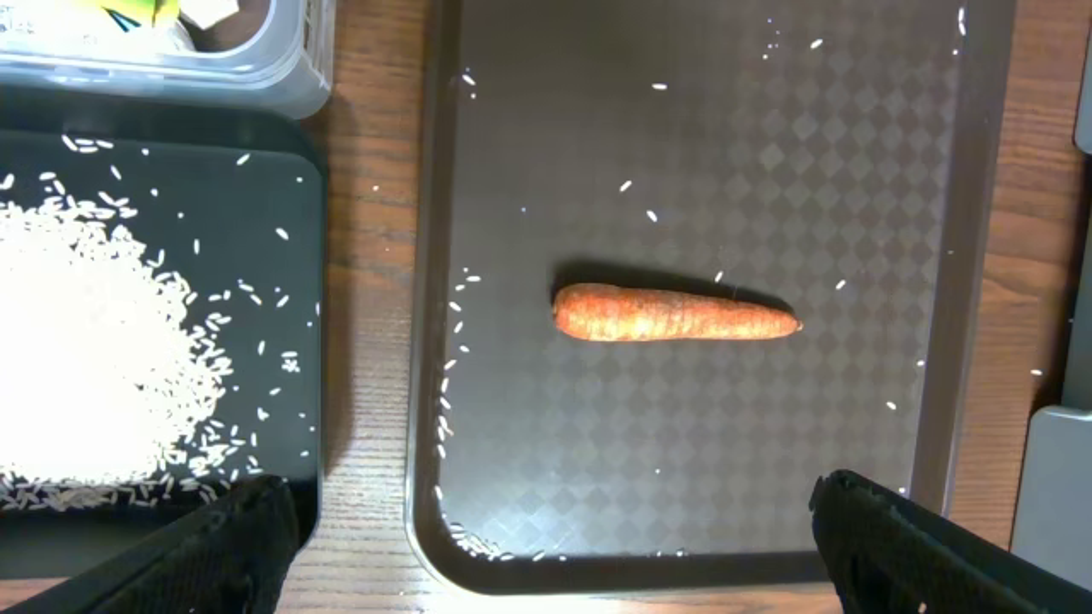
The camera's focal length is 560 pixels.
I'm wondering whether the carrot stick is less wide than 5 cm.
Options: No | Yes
Yes
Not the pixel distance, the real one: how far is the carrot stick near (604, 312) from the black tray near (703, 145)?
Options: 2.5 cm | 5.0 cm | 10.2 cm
10.2 cm
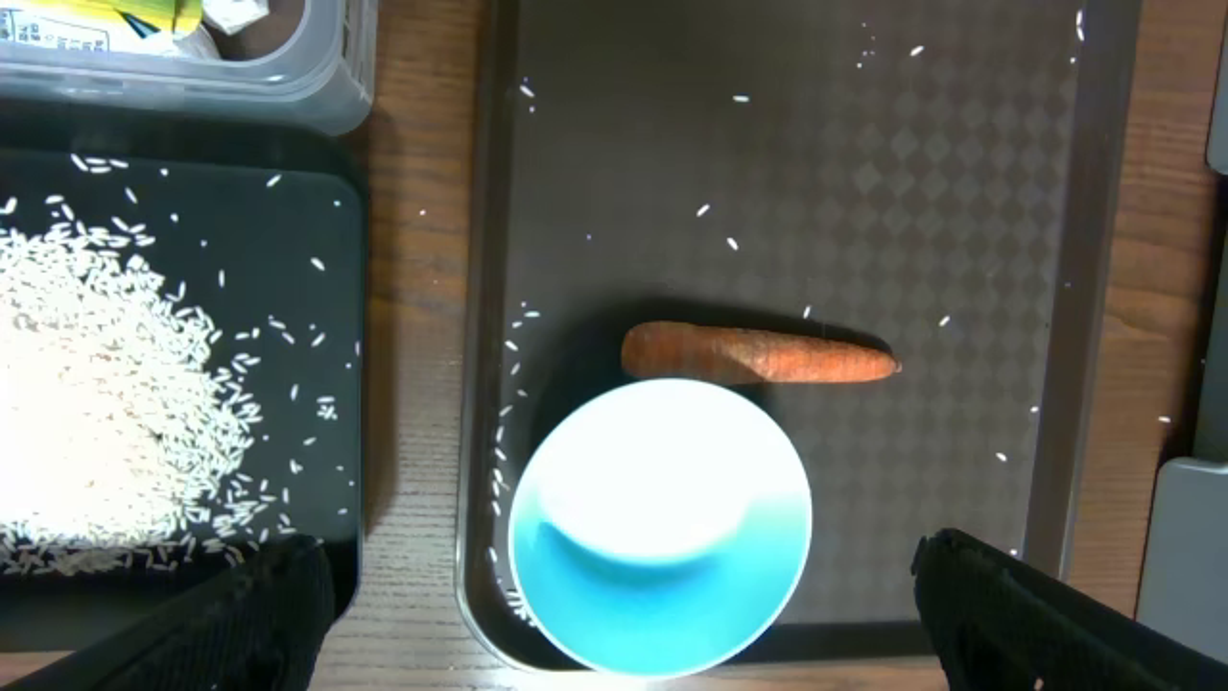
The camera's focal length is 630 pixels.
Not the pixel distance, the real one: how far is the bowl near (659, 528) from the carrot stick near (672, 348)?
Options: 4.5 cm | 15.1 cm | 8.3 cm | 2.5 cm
8.3 cm
